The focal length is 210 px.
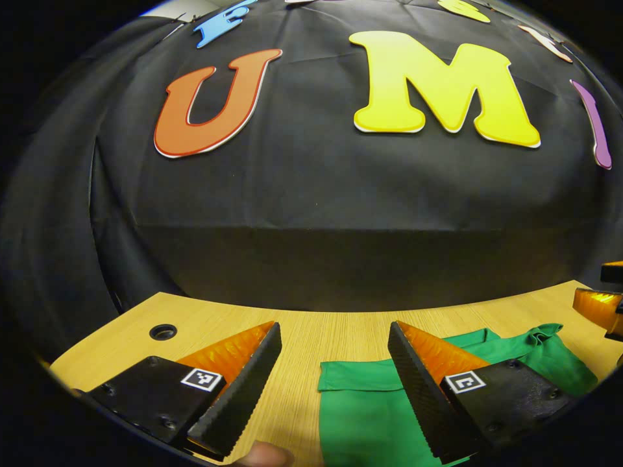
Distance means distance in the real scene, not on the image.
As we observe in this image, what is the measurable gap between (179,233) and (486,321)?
57.4 centimetres

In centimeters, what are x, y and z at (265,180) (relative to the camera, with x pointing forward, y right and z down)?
(29.0, -6.9, -8.7)

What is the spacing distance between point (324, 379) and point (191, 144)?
0.46m

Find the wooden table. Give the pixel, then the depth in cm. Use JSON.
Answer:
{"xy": [332, 324], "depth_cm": 31.2}

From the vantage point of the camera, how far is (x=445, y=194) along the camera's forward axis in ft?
0.78

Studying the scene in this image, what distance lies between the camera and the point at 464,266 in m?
0.27

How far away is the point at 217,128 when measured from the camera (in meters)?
0.29

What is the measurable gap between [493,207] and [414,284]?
192 millimetres

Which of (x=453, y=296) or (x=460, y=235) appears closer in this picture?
(x=460, y=235)

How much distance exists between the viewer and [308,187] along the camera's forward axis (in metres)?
0.28

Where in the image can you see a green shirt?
(378, 402)

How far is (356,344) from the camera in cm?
25.6

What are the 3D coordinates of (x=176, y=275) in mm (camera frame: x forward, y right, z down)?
(354, -280, 94)

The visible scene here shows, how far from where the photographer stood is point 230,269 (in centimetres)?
32.8

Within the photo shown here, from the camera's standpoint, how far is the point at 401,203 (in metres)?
0.26

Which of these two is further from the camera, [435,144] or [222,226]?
[222,226]

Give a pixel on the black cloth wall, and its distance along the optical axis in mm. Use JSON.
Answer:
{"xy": [345, 215], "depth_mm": 274}

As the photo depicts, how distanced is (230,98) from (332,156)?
0.795 feet

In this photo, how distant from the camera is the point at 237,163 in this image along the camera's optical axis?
11.56 inches
